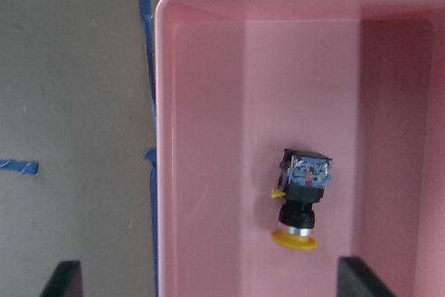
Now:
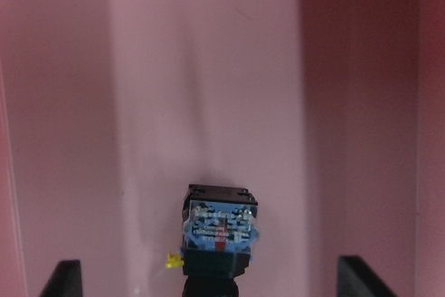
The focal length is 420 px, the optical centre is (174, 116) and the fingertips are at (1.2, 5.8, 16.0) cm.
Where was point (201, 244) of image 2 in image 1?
[297, 182]
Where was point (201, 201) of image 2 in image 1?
[299, 156]
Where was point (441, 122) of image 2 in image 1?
[441, 117]
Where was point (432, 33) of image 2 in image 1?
[440, 64]
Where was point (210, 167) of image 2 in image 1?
[297, 138]
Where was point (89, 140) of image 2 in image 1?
[225, 119]
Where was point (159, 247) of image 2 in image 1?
[262, 187]
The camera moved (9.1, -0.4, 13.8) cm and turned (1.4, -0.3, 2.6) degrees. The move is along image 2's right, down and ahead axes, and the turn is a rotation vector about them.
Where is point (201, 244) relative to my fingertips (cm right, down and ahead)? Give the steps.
Same point in image 1: (297, 182)
Lens distortion: small
With the camera's turn undone = (297, 182) rotated by (-1.4, 0.3, -2.6) degrees = (303, 187)
Parallax in x = 303 - 201 = 102 px
Pixels from centre = 303 - 174 = 129 px
Depth = (focal length * move right - pixels from centre * move ahead) / parallax = (420 * 9.1 - 129 * 13.8) / 102 = (3822 - 1780.2) / 102 = 2041.8 / 102 = 20.0 cm
Right of the camera = (x - centre x) * depth / focal length = (201 - 174) * 20.0 / 420 = 1.3 cm
Down from the camera = (y - centre y) * depth / focal length = (244 - 116) * 20.0 / 420 = 6.1 cm
From the fingertips = (right, down, depth) - fingertips = (1.3, 6.1, 20.0) - (1.2, 5.8, 16.0) = (0.1, 0.3, 4.0) cm
Between the fingers? no
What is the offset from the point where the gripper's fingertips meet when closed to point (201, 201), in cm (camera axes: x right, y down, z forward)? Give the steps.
Same point in image 1: (299, 156)
Lens distortion: small
With the camera's turn undone = (299, 156) rotated by (-1.4, 0.3, -2.6) degrees = (304, 161)
Parallax in x = 304 - 201 = 103 px
Pixels from centre = 304 - 174 = 130 px
Depth = (focal length * move right - pixels from centre * move ahead) / parallax = (420 * 9.1 - 130 * 13.8) / 103 = (3822 - 1794) / 103 = 2028 / 103 = 19.7 cm
Right of the camera = (x - centre x) * depth / focal length = (201 - 174) * 19.7 / 420 = 1.3 cm
Down from the camera = (y - centre y) * depth / focal length = (201 - 116) * 19.7 / 420 = 4.0 cm
From the fingertips = (right, down, depth) - fingertips = (1.3, 4.0, 19.7) - (1.2, 5.8, 16.0) = (0.1, -1.8, 3.7) cm
Between the fingers? no
